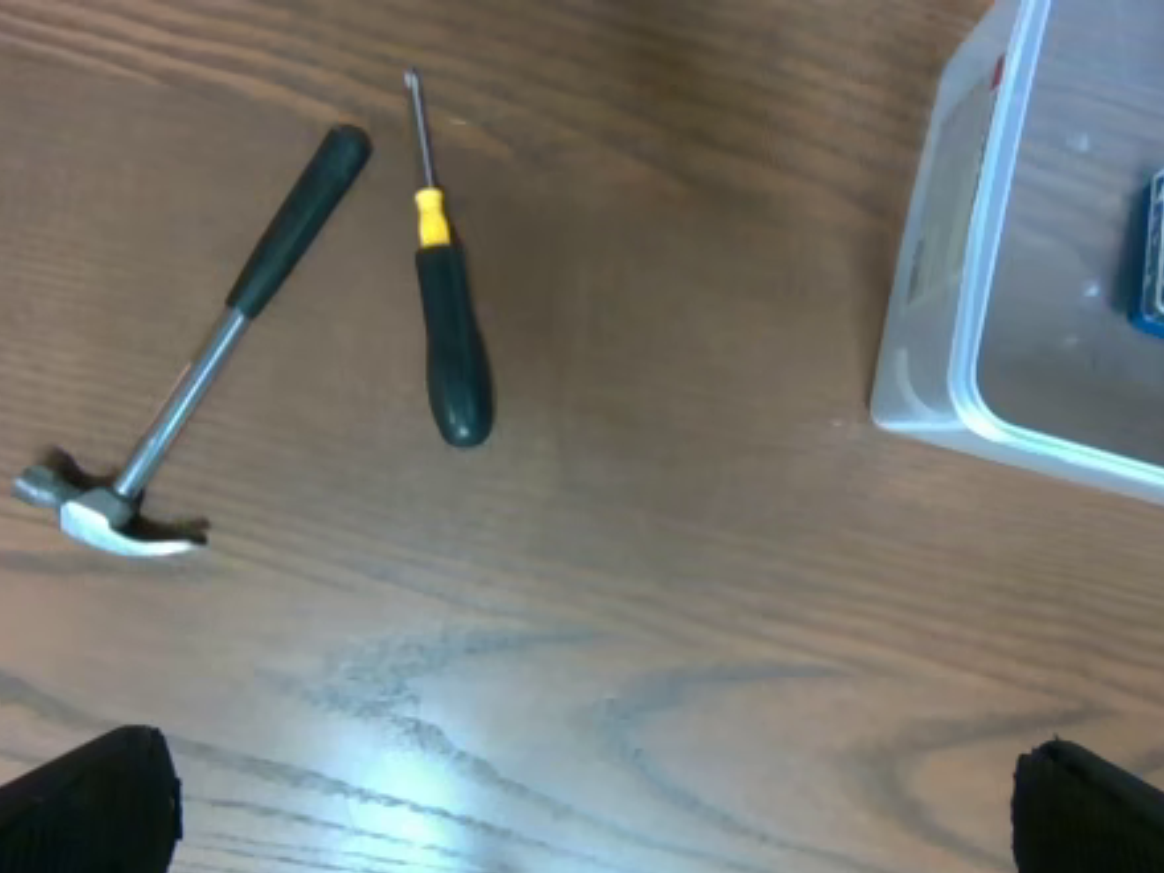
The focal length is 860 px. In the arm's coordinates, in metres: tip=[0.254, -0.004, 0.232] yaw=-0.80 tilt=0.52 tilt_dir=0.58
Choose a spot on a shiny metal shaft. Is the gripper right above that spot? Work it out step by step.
Shiny metal shaft: pixel (178, 408)
Where the gripper would land: (528, 598)
Error right in the image ≈ -0.134 m
Error up in the image ≈ 0.070 m
Image right, in the arm's axes = (cos(yaw), sin(yaw)) = (cos(-0.80), sin(-0.80)) = (0.697, -0.717)
Image up, in the arm's axes = (-sin(yaw), cos(yaw)) = (0.717, 0.697)
Move = error right × image right + error up × image up = -0.134 × (0.697, -0.717) + 0.070 × (0.717, 0.697) = (-0.043, 0.145) m
Target = tip + move = (0.254, -0.004) + (-0.043, 0.145) = (0.211, 0.141) m
Distance to move = √((-0.043)² + 0.145²) = 0.151 m
Lined up (within 0.02 m)? 0.151 ≥ 0.02, so no
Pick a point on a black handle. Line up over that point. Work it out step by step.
Black handle: pixel (342, 154)
Where the gripper would land: (528, 598)
Error right in the image ≈ -0.075 m
Error up in the image ≈ 0.169 m
Image right, in the arm's axes = (cos(yaw), sin(yaw)) = (cos(-0.80), sin(-0.80)) = (0.697, -0.717)
Image up, in the arm's axes = (-sin(yaw), cos(yaw)) = (0.717, 0.697)
Move = error right × image right + error up × image up = -0.075 × (0.697, -0.717) + 0.169 × (0.717, 0.697) = (0.069, 0.172) m
Target = tip + move = (0.254, -0.004) + (0.069, 0.172) = (0.323, 0.168) m
Distance to move = √(0.069² + 0.172²) = 0.185 m
Already lined up (within 0.02 m)? 0.185 ≥ 0.02, so no
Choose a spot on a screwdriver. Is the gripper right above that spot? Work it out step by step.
Screwdriver: pixel (461, 374)
Where the gripper would land: (528, 598)
Error right in the image ≈ -0.027 m
Error up in the image ≈ 0.084 m
Image right, in the arm's axes = (cos(yaw), sin(yaw)) = (cos(-0.80), sin(-0.80)) = (0.697, -0.717)
Image up, in the arm's axes = (-sin(yaw), cos(yaw)) = (0.717, 0.697)
Move = error right × image right + error up × image up = -0.027 × (0.697, -0.717) + 0.084 × (0.717, 0.697) = (0.041, 0.078) m
Target = tip + move = (0.254, -0.004) + (0.041, 0.078) = (0.295, 0.074) m
Distance to move = √(0.041² + 0.078²) = 0.088 m
Lined up (within 0.02 m)? 0.088 ≥ 0.02, so no
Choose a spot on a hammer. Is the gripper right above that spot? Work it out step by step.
Hammer: pixel (96, 503)
Where the gripper would land: (528, 598)
Error right in the image ≈ -0.160 m
Error up in the image ≈ 0.034 m
Image right, in the arm's axes = (cos(yaw), sin(yaw)) = (cos(-0.80), sin(-0.80)) = (0.697, -0.717)
Image up, in the arm's axes = (-sin(yaw), cos(yaw)) = (0.717, 0.697)
Move = error right × image right + error up × image up = -0.160 × (0.697, -0.717) + 0.034 × (0.717, 0.697) = (-0.087, 0.138) m
Target = tip + move = (0.254, -0.004) + (-0.087, 0.138) = (0.167, 0.134) m
Distance to move = √((-0.087)² + 0.138²) = 0.163 m
Lined up (within 0.02 m)? 0.163 ≥ 0.02, so no
